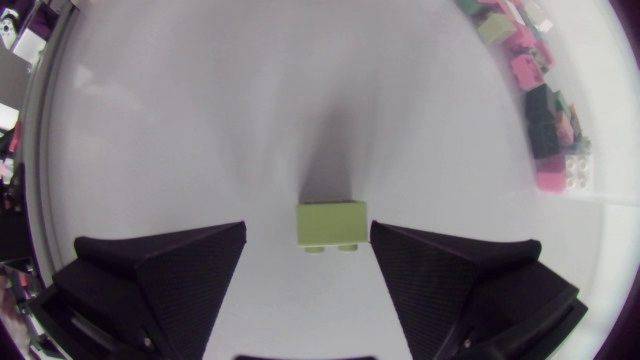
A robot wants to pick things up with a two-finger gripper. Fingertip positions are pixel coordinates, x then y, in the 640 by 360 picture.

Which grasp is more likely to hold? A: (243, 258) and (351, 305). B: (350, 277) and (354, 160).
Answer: B

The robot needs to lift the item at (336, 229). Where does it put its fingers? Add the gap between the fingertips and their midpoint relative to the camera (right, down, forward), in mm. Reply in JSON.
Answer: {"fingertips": [[327, 179], [327, 262]], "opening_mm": 47, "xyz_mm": [9, 29, 121]}

